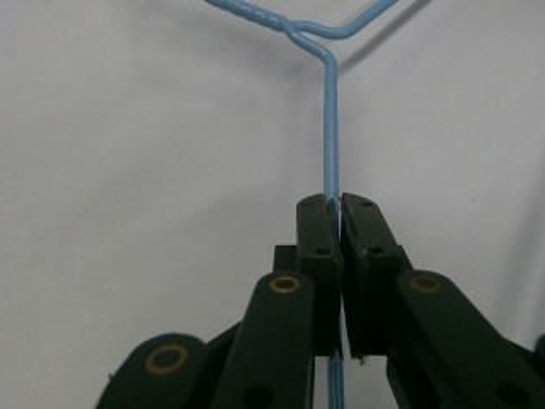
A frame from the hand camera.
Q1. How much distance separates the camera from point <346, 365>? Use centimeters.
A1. 10.1

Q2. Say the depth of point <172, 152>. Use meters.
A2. 0.137

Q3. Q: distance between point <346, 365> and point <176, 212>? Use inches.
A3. 2.9

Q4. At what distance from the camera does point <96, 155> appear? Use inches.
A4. 5.4

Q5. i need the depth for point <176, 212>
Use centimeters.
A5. 13.1

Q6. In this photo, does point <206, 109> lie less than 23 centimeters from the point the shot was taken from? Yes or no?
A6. Yes

